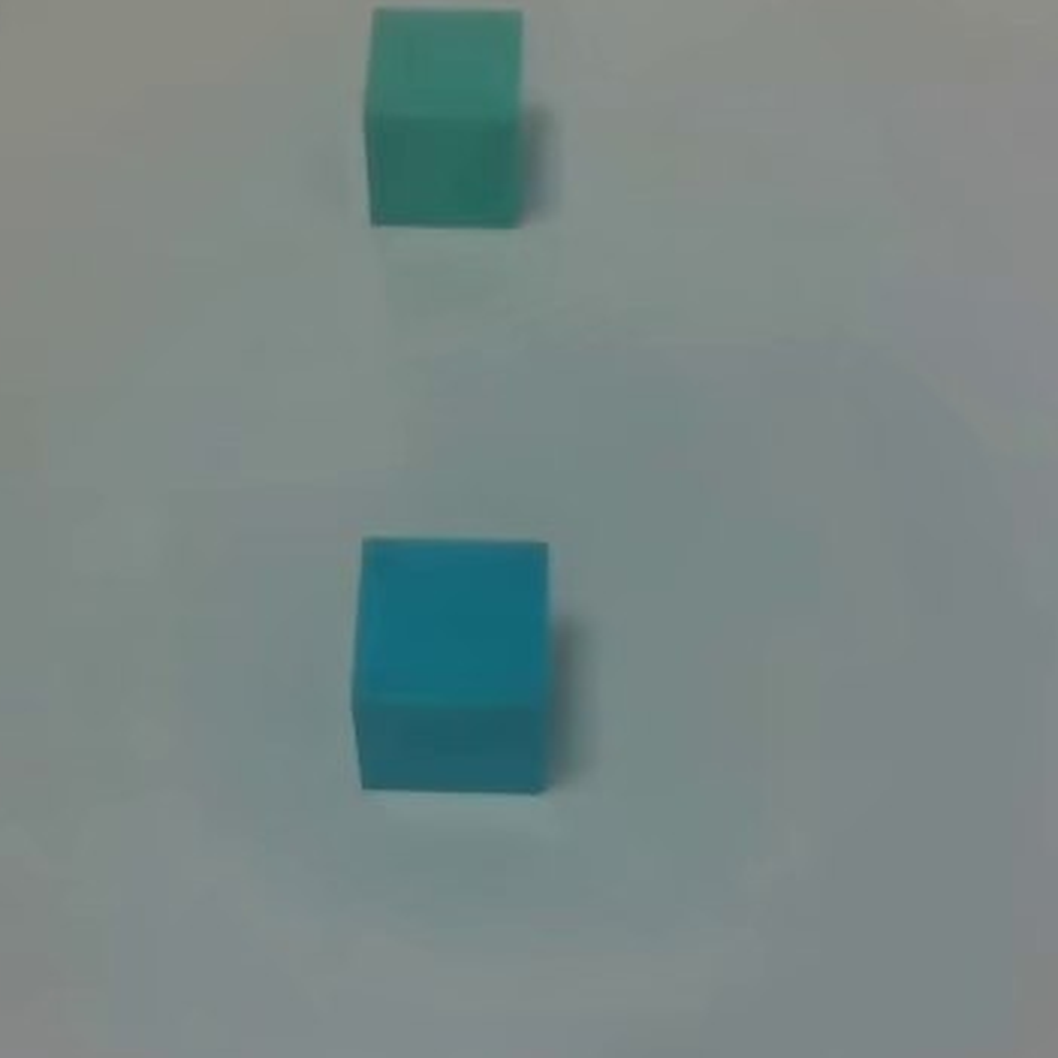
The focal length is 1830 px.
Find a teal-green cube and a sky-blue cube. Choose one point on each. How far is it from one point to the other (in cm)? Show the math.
Teal-green cube: at (447, 119), depth ≈ 47.6 cm
Sky-blue cube: at (453, 661), depth ≈ 37.6 cm
Gap across the image ≈ 13.8 cm
Depth gap = 47.6 − 37.6 = 10.0 cm
Total distance = √(gap across the image² + depth gap²) = √(13.8² + 10.0²) = 17.0 cm
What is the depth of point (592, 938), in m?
0.384
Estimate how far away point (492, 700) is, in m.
0.372
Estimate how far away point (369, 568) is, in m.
0.389
